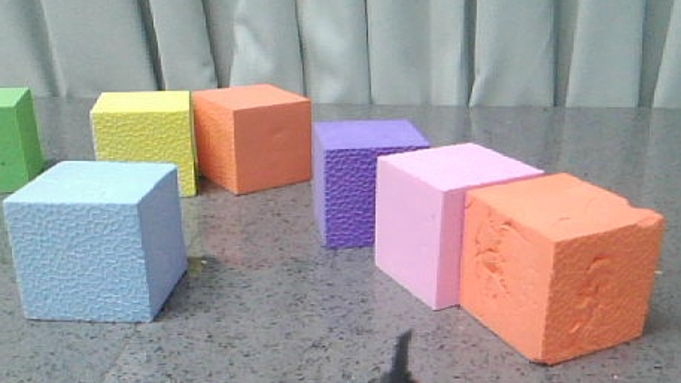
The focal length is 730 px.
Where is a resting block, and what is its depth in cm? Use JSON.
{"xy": [422, 188], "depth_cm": 34.3}
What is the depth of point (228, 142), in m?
0.493
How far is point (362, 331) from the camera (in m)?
0.335
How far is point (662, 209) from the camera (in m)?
0.486
